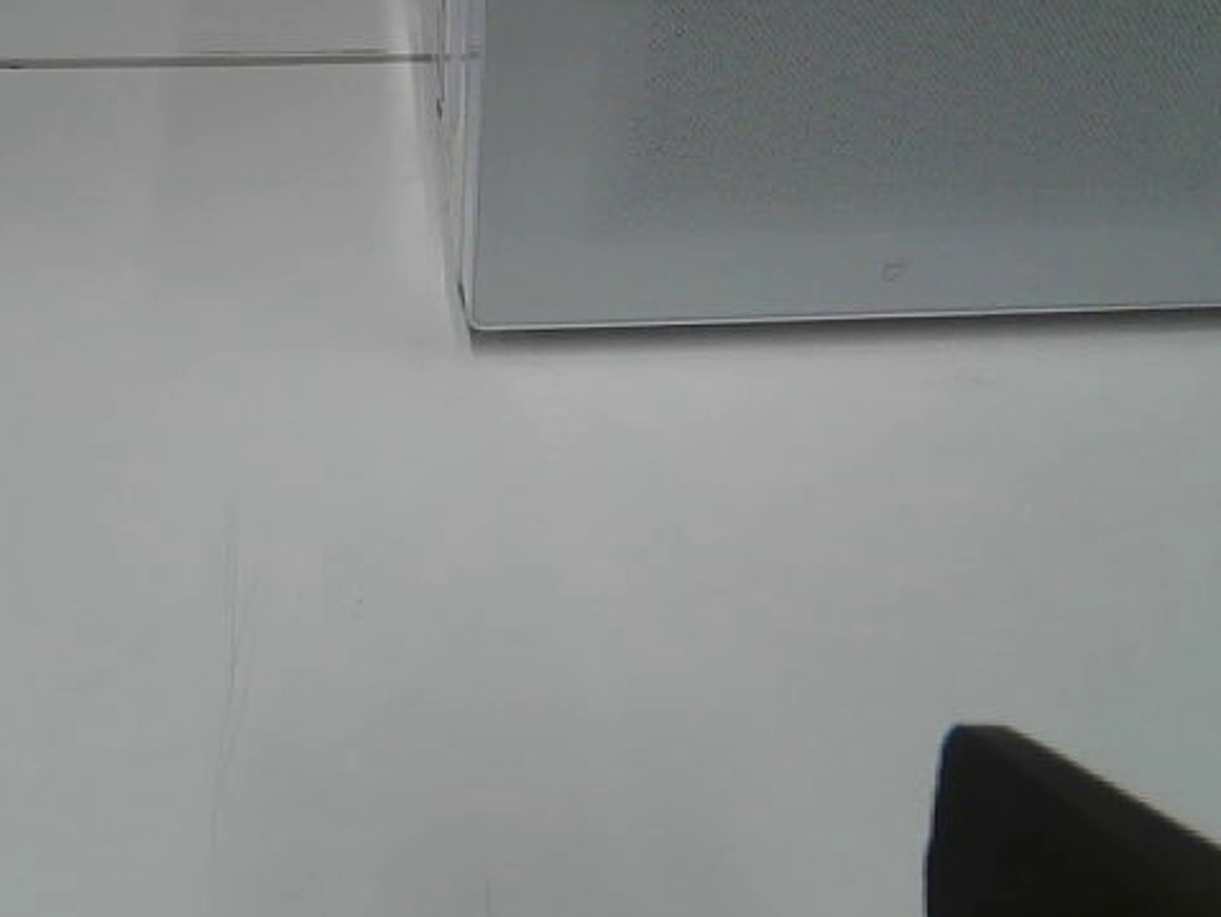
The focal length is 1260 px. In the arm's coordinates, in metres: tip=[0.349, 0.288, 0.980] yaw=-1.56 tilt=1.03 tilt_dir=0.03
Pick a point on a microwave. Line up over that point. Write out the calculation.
Microwave: at (675, 149)
Where the gripper would land: below the picture
Offset right in the picture ≈ 0.085 m
Offset up in the picture ≈ 0.343 m
Picture right, in the arm's axes = (cos(yaw), sin(yaw)) = (cos(-1.56), sin(-1.56)) = (0.011, -1.000)
Picture up, in the arm's axes = (-sin(yaw), cos(yaw)) = (1.000, 0.011)
Move = offset right * picture right + offset up * picture up = 0.085 * (0.011, -1.000) + 0.343 * (1.000, 0.011) = (0.344, -0.081) m
Target = tip + move = (0.349, 0.288) + (0.344, -0.081) = (0.693, 0.207) m
Distance to move = sqrt(0.344^2 + (-0.081)^2) = 0.353 m
Lined up before the move (within 0.02 m)? 0.353 >= 0.02, so no
